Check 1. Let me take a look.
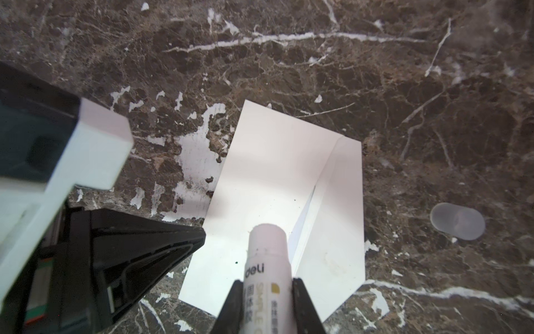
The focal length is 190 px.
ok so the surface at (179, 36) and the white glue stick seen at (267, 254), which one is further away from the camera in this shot The surface at (179, 36).
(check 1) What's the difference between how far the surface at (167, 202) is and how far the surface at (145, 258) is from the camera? 9.1 centimetres.
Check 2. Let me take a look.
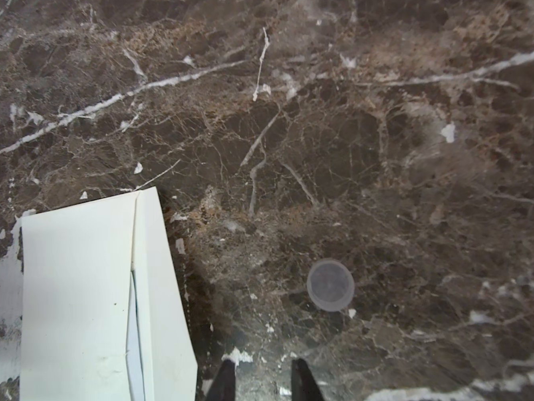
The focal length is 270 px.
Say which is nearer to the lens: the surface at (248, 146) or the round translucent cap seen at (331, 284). The round translucent cap seen at (331, 284).
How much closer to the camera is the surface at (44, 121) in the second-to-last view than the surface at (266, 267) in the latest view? 11.3 centimetres.
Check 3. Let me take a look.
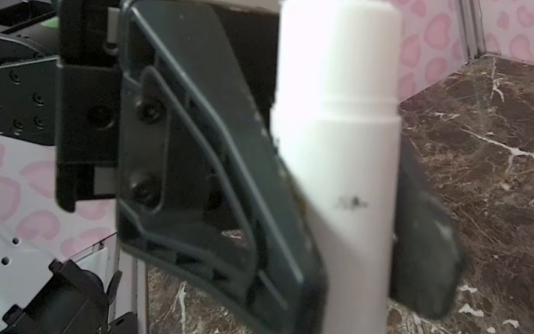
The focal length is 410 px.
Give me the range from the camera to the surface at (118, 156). 12.7 centimetres.
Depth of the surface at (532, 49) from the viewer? 67.3 centimetres.
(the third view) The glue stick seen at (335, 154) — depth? 6.9 centimetres.
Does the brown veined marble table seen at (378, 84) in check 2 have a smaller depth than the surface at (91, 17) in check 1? Yes.
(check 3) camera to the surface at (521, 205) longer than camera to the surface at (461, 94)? No.
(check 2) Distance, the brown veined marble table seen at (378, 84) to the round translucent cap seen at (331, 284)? 12.7 centimetres.
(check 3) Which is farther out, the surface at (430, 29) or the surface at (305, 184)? The surface at (430, 29).
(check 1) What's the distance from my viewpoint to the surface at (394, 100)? 18.5 centimetres.
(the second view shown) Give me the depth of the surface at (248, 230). 18.3 centimetres.
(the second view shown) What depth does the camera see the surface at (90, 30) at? 24.0 centimetres.
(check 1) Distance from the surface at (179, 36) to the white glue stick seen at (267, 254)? 24.1 centimetres.
